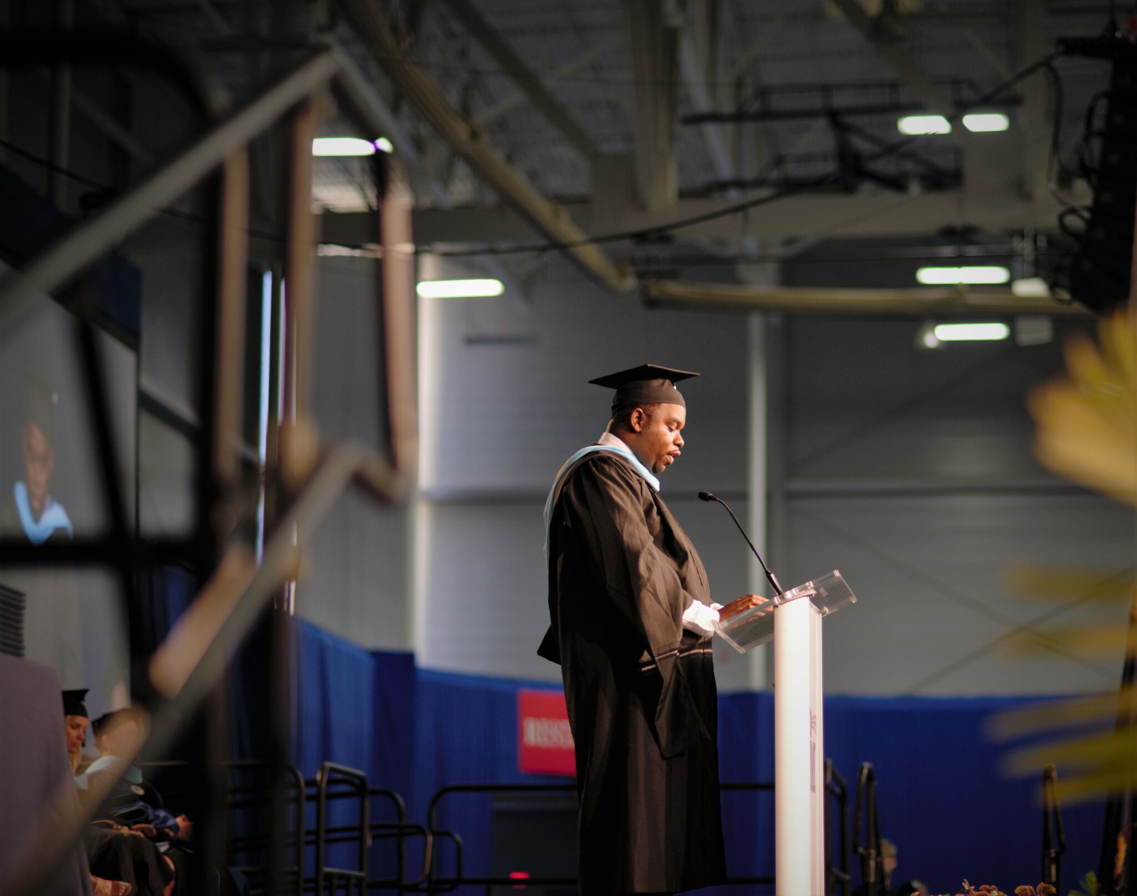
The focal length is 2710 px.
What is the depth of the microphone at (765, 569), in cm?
580.5
